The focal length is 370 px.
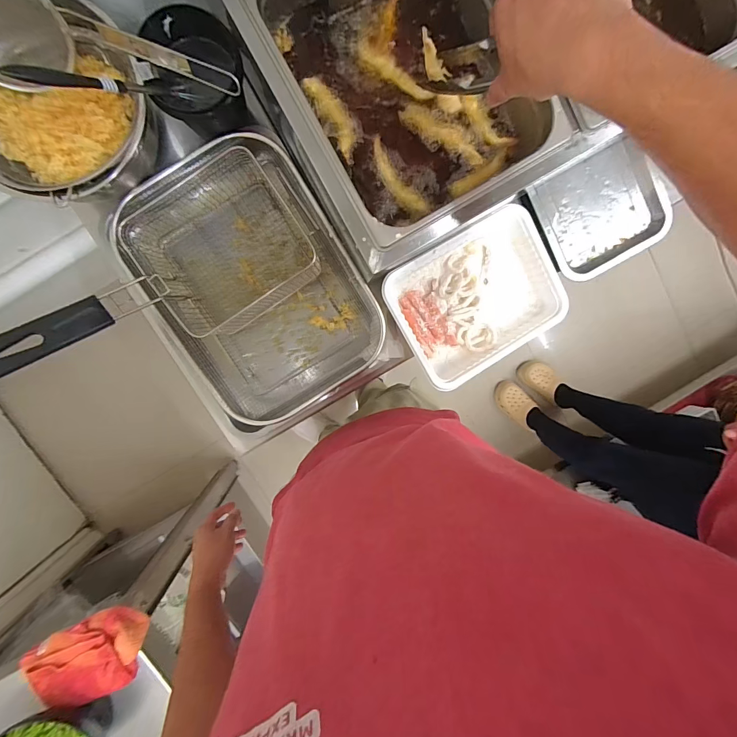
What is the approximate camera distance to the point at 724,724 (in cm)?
12.7

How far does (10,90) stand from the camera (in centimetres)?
44.6

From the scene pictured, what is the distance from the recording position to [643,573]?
0.591 ft

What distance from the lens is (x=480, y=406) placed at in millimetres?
1453

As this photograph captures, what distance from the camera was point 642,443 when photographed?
3.683ft

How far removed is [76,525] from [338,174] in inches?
64.21

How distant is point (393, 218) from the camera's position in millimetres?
484

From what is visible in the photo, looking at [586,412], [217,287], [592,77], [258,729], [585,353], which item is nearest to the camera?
[258,729]

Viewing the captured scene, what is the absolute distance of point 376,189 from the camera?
1.574 feet

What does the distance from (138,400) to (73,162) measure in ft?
4.52

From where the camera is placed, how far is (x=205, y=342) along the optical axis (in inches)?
22.39

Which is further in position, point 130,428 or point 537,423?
point 130,428

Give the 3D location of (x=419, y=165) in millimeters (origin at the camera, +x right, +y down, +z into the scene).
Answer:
(67, -265, 476)

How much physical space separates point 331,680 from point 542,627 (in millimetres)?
120

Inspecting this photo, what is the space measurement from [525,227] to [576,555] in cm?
49.3

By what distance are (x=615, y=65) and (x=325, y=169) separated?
266 millimetres

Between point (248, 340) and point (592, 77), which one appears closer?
point (592, 77)

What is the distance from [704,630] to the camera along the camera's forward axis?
14.9 cm

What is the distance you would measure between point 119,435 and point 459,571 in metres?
1.74

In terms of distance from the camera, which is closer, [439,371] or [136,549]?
[439,371]

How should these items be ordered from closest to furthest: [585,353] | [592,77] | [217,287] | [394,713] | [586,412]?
[394,713]
[592,77]
[217,287]
[586,412]
[585,353]

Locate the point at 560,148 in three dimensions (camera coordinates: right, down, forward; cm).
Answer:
(22.2, -25.5, 42.2)

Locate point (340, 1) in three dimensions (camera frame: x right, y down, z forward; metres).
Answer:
(-0.033, -0.440, 0.436)
